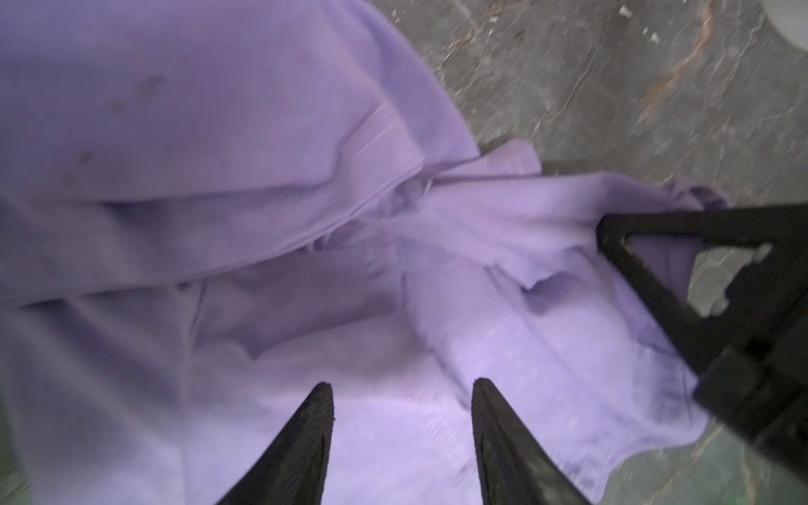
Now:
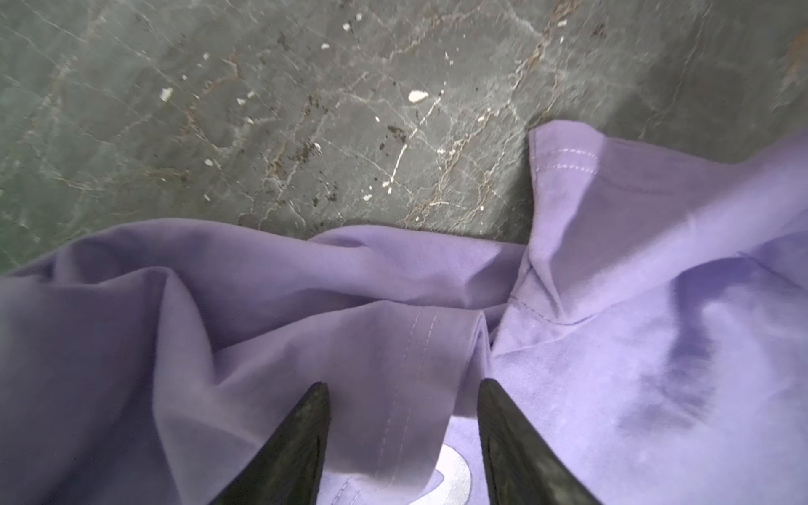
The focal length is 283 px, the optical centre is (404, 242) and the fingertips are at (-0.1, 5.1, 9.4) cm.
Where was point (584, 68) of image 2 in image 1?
[503, 61]
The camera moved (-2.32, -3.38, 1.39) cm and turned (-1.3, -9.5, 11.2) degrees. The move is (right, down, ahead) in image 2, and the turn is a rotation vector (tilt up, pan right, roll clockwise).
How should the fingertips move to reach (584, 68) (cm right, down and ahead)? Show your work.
In image 1: (503, 61)
Lens distortion: small
Corrected for the turn = (503, 61) rotated by (1.3, 9.5, -11.2) degrees = (519, 18)
Disparity in x = 519 − 584 = -65 px
Pixels from centre = 519 − 404 = 115 px
Depth = (focal length × move right − pixels from centre × move ahead) / disparity = (283 × (-2.32) − 115 × 1.39) / (-65) = (-656.56 − 159.85) / (-65) = -816.41 / (-65) = 12.6 cm
Right of the camera ≈ 8.0 cm
Down from the camera ≈ -7.2 cm
From the fingertips = (right, down, depth) − fingertips = (8.0, -7.2, 12.6) − (-0.1, 5.1, 9.4) = (8.1, -12.3, 3.2) cm
Is that point where the fingertips would close? no
